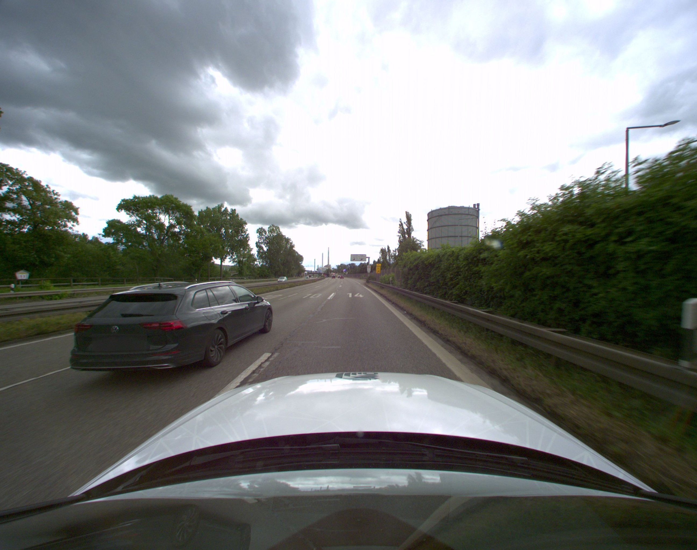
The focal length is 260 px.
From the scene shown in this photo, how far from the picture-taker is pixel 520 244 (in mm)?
5265

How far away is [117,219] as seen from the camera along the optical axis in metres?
42.0

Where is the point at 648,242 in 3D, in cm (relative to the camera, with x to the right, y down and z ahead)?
(330, -34, 292)

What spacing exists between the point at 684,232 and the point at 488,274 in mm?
3363

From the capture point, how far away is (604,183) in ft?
13.0

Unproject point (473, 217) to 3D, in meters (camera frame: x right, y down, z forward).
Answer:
(14.44, -6.68, 31.27)

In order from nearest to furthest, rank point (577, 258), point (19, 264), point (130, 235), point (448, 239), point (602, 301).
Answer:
1. point (602, 301)
2. point (577, 258)
3. point (448, 239)
4. point (19, 264)
5. point (130, 235)

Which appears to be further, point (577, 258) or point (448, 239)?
point (448, 239)

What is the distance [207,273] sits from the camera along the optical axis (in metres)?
63.5

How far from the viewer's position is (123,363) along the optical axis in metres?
2.92

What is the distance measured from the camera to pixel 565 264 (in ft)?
13.0

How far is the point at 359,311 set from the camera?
1090 centimetres

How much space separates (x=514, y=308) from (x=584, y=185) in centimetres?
242

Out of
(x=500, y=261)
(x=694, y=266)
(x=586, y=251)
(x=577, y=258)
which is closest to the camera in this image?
(x=694, y=266)

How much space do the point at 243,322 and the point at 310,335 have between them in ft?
5.75

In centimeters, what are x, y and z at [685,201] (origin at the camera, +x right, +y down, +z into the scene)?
(325, -70, 255)

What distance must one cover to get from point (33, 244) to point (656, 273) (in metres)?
41.5

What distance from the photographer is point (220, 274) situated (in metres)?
65.6

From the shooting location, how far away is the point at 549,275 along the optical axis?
451cm

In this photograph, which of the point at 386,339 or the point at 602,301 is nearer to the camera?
the point at 602,301

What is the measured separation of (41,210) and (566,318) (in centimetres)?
4208

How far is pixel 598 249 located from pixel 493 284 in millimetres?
3057

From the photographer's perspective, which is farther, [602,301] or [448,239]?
[448,239]
